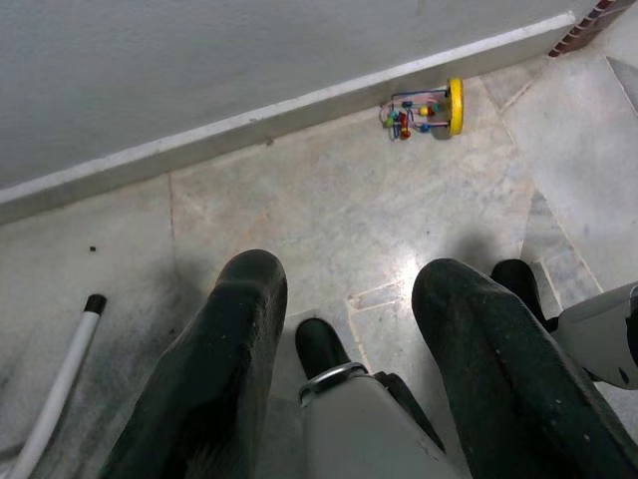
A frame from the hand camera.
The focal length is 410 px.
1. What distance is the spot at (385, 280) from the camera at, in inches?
25.5 inches or so.
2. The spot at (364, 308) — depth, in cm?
Its depth is about 64.4 centimetres.
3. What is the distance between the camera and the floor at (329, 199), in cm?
Roughly 66.5 centimetres.
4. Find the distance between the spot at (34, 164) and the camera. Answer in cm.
That's 53.9 centimetres.
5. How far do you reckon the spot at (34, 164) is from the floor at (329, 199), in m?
Around 0.417 metres.
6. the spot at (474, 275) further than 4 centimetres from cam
Yes
